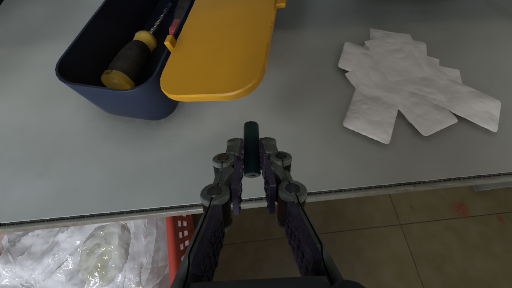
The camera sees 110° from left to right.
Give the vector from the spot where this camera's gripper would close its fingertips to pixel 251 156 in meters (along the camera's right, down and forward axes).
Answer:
(-0.001, -0.003, 0.008)

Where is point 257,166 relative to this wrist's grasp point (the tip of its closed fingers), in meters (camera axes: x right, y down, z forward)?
(0.004, 0.005, 0.006)

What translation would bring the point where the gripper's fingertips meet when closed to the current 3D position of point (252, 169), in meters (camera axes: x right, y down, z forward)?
(0.000, 0.007, 0.003)

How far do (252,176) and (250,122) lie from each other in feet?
0.159

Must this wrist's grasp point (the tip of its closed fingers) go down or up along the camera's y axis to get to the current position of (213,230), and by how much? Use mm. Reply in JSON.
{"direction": "down", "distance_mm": 23}

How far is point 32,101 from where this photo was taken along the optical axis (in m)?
0.240

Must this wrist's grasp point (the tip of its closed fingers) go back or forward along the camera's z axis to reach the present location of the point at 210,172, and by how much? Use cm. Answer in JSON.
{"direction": "forward", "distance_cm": 6.9}

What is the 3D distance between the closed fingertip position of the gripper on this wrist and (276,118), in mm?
113

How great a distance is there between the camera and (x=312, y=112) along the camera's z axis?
24.2cm

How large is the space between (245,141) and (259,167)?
2.6 centimetres

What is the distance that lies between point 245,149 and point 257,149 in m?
0.010

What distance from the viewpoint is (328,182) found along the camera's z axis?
207 millimetres

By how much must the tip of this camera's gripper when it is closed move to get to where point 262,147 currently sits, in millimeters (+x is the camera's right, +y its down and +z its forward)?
(8, -10, -4)

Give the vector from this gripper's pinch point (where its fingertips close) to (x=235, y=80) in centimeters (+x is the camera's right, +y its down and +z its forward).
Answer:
(-1.5, -6.7, 1.5)

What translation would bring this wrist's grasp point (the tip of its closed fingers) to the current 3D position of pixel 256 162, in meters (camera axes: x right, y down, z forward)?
(0.003, 0.002, 0.007)

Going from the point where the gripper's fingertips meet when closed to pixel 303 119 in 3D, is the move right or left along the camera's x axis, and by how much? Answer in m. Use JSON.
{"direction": "right", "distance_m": 0.065}

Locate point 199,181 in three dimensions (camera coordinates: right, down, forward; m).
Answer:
(-0.063, 0.042, 0.204)

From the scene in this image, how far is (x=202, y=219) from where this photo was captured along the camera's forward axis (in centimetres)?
8.5

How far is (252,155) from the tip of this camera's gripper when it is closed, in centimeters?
0.9

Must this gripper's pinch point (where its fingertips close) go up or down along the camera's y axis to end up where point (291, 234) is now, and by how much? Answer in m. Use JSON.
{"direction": "down", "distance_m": 0.030}
